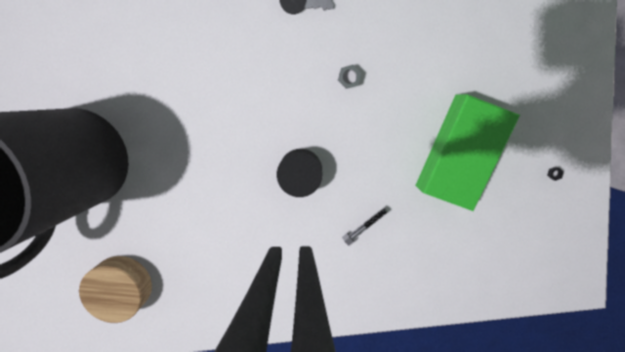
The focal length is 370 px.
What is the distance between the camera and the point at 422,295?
0.324 metres

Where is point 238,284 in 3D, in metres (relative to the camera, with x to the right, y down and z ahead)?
(-0.065, 0.096, 0.325)

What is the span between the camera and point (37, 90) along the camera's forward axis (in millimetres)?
292

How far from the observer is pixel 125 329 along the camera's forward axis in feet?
1.107

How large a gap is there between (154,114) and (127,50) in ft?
0.171

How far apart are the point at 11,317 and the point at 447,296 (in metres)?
0.397

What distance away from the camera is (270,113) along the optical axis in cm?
29.2

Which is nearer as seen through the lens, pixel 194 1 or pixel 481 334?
pixel 194 1

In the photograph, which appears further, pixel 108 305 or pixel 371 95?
pixel 108 305

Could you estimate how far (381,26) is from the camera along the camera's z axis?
27.6cm

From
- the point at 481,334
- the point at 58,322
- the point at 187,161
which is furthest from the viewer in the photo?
the point at 481,334

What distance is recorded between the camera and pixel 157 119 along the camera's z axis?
0.295 metres

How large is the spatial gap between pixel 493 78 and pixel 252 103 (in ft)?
0.617

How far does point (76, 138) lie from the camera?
0.248 meters

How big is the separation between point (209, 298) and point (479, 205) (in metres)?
0.248

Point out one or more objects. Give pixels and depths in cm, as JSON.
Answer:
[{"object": "nut", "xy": [354, 70], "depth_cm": 27.6}, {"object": "mug", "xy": [53, 174], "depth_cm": 21.8}, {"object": "cap", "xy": [300, 173], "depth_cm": 28.1}, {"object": "cylinder", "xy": [115, 289], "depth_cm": 30.5}, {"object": "bolt", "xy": [363, 227], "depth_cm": 30.3}, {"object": "block", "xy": [466, 151], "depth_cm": 26.9}]

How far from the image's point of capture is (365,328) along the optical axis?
0.332m

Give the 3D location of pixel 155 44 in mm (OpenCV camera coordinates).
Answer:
(-121, -101, 283)
